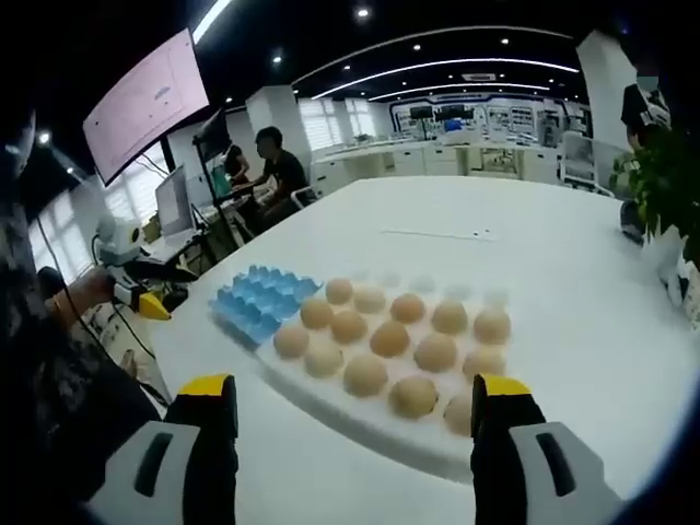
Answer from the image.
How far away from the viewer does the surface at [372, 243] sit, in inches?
Around 20.6 inches
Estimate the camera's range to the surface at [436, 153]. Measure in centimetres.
Around 232.6 centimetres
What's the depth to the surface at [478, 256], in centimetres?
Around 38.9 centimetres
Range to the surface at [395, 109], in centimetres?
Around 593.9 centimetres
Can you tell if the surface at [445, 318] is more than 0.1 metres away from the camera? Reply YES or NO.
YES
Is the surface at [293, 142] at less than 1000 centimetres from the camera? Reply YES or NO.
YES
